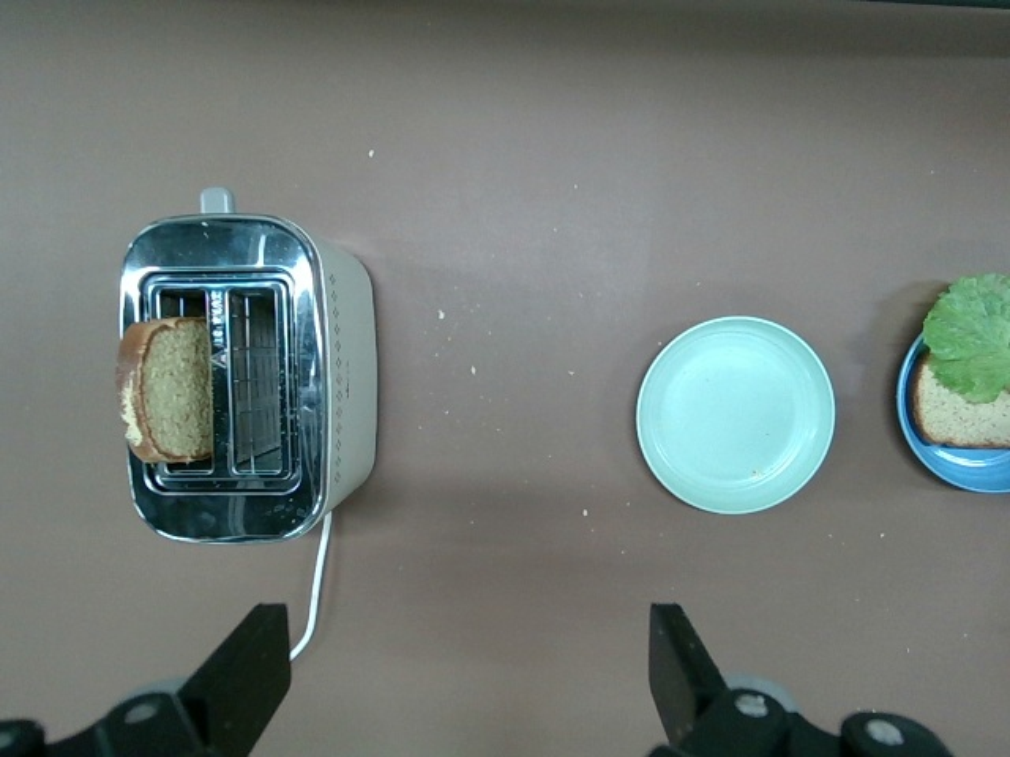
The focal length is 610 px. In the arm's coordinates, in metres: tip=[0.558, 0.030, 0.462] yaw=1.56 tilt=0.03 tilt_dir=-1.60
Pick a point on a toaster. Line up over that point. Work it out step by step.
Toaster: at (281, 298)
Where the gripper would land: (514, 405)
Gap right in the picture ≈ -0.164 m
Gap up in the picture ≈ 0.102 m
Picture right, in the arm's axes = (cos(yaw), sin(yaw)) = (cos(1.56), sin(1.56)) = (0.011, 1.000)
Picture up, in the arm's axes = (-sin(yaw), cos(yaw)) = (-1.000, 0.011)
Move = gap right * picture right + gap up * picture up = -0.164 * (0.011, 1.000) + 0.102 * (-1.000, 0.011) = (-0.104, -0.163) m
Target = tip + move = (0.558, 0.030) + (-0.104, -0.163) = (0.454, -0.133) m
Distance to move = sqrt((-0.104)^2 + (-0.163)^2) = 0.193 m
Lined up before the move (within 0.02 m)? 0.193 >= 0.02, so no
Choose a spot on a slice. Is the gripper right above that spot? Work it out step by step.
Slice: at (163, 366)
Where the gripper would land: (514, 405)
Gap right in the picture ≈ -0.240 m
Gap up in the picture ≈ 0.055 m
Picture right, in the arm's axes = (cos(yaw), sin(yaw)) = (cos(1.56), sin(1.56)) = (0.011, 1.000)
Picture up, in the arm's axes = (-sin(yaw), cos(yaw)) = (-1.000, 0.011)
Move = gap right * picture right + gap up * picture up = -0.240 * (0.011, 1.000) + 0.055 * (-1.000, 0.011) = (-0.058, -0.239) m
Target = tip + move = (0.558, 0.030) + (-0.058, -0.239) = (0.500, -0.209) m
Distance to move = sqrt((-0.058)^2 + (-0.239)^2) = 0.246 m
Lined up (within 0.02 m)? 0.246 >= 0.02, so no
